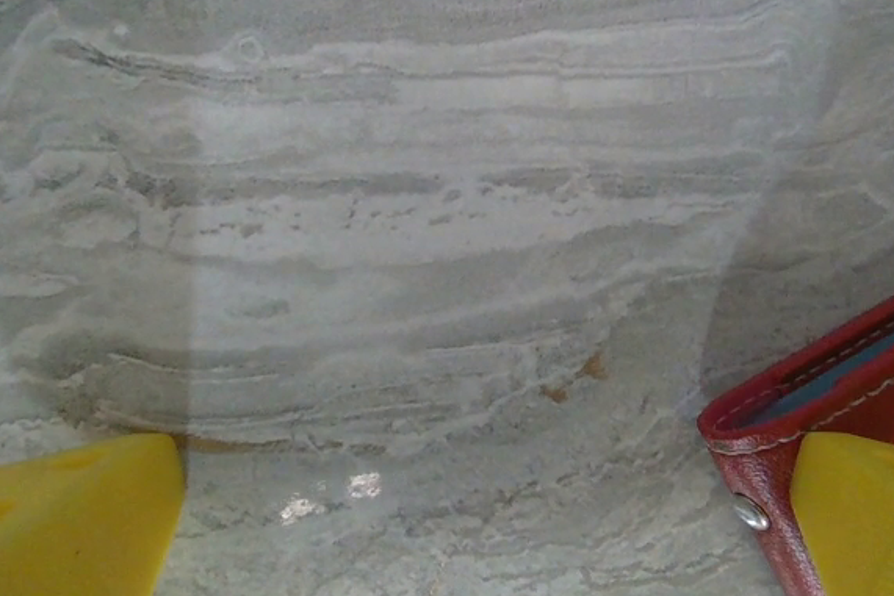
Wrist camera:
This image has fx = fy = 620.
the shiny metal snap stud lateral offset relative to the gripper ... right by 42 millimeters
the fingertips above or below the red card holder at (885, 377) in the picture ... below
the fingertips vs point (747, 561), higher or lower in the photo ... higher
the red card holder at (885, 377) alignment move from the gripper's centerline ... right by 61 millimeters, then up by 12 millimeters
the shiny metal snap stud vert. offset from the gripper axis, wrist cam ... down by 10 millimeters
